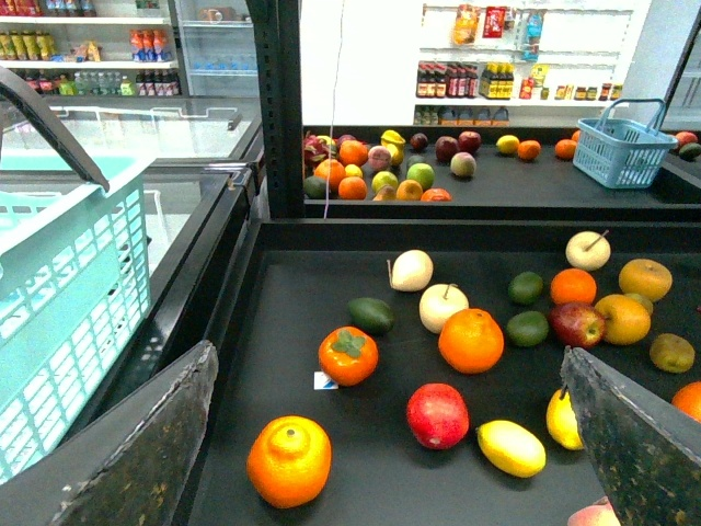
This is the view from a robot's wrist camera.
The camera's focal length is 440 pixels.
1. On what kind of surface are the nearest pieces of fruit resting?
They are resting on a flat black surface.
2. how far is the persimmon at 346,356 from the red pomegranate at 436,413 in real life
(in inches) Reply in plain English.
A straight line from the red pomegranate at 436,413 to the persimmon at 346,356 would be 6.0 in long.
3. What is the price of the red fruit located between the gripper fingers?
The photo cannot show that.
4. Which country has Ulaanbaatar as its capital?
Mongolia
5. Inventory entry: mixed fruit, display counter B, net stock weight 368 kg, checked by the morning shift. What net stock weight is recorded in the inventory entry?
368 kg
6. Report the point-to-point distance between the yellow oval lemon at 510,447 and the turquoise basket at 65,296. (in inches) Reply in plain English.
The actual distance between the yellow oval lemon at 510,447 and the turquoise basket at 65,296 is close to 19.9 in.
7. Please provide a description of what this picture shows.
The picture shows assorted fruit spread out on dark display counters, with plastic baskets at the left and the upper right, shelves of packaged goods and bottles in the background, and two dark gripper fingers in the foreground.
